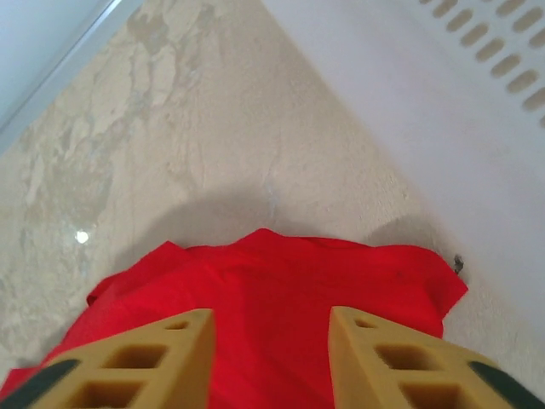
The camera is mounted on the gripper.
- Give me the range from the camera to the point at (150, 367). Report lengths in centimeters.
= 7
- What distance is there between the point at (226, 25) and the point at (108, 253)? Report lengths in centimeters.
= 19
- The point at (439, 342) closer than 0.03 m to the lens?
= no
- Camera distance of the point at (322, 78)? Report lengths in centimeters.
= 18
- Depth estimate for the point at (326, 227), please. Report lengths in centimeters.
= 18
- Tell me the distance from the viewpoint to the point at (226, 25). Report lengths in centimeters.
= 21
